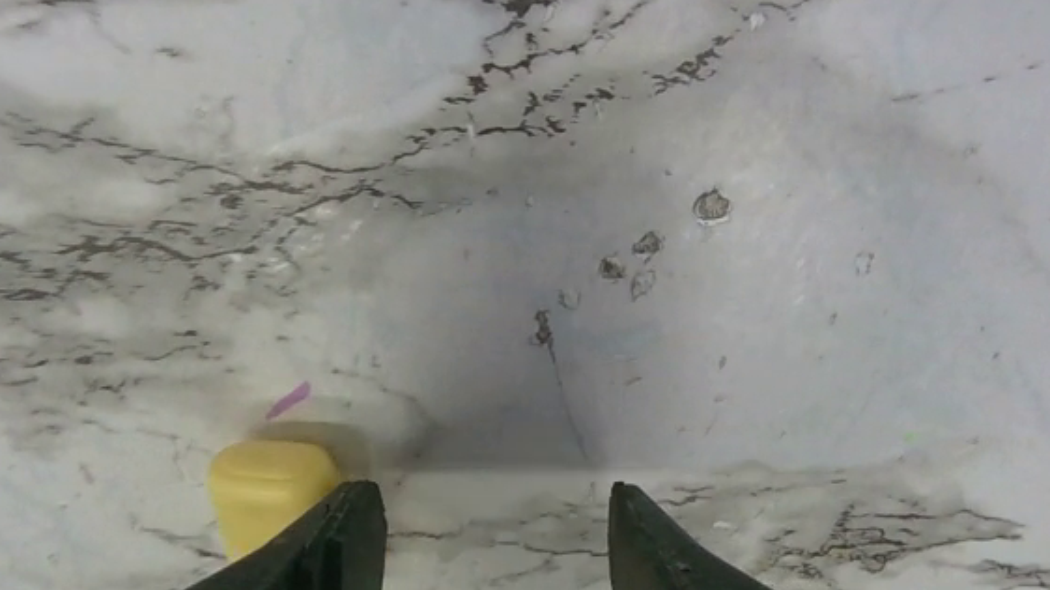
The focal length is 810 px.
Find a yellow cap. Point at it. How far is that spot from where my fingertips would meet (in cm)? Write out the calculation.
Where the fingertips would meet: at (493, 500), depth ≈ 14.9 cm
Yellow cap: at (271, 477), depth ≈ 14.6 cm
Ahead = object depth - fingertip depth = 14.6 - 14.9 = -0.3 cm
Right of the fingertips ≈ -4.0 cm
Down from the fingertips ≈ -0.4 cm
Distance = √(ahead² + right² + down²) = √((-0.3)² + (-4.0)² + (-0.4)²) = 4.0 cm
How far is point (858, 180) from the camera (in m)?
0.129
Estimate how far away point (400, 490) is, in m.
0.164
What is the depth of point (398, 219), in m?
0.134
